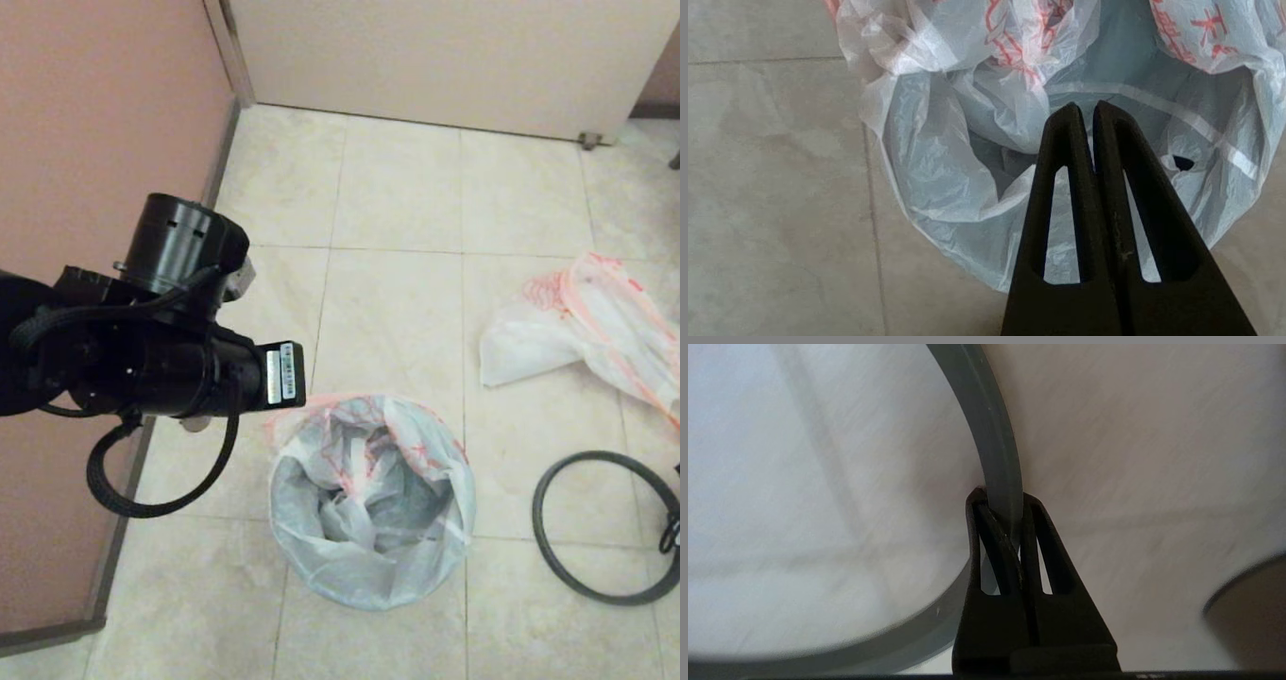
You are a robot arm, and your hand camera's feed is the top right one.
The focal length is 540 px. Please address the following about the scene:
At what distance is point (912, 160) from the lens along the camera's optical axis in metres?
0.289

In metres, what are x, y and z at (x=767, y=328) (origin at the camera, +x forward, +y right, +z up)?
(0.665, -0.255, -0.188)

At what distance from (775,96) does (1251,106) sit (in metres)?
0.438

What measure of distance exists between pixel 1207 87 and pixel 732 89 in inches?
17.22

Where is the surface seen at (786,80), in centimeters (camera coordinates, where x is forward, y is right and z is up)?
(54.4, -19.5, 8.6)

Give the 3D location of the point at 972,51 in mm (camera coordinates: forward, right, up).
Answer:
(283, -7, 61)

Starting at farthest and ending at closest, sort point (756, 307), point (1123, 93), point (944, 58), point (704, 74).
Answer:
1. point (756, 307)
2. point (704, 74)
3. point (1123, 93)
4. point (944, 58)

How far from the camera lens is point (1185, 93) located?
1.291 feet

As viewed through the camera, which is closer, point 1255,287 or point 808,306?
point 808,306

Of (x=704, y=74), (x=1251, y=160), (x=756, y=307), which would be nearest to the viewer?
(x=1251, y=160)

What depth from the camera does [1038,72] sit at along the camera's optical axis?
36.9 centimetres

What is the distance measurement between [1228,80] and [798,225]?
0.469 m

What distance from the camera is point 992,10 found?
269 mm

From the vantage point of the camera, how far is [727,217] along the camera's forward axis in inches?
23.47

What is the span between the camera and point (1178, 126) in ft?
1.254

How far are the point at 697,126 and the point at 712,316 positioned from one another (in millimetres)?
231

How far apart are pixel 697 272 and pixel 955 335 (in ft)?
1.006

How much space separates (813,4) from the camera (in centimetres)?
51.7

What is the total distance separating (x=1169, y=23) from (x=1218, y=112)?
0.100 meters

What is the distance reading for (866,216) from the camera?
62.2 centimetres

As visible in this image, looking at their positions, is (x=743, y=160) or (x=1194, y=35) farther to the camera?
(x=743, y=160)

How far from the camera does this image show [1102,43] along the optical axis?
1.366ft
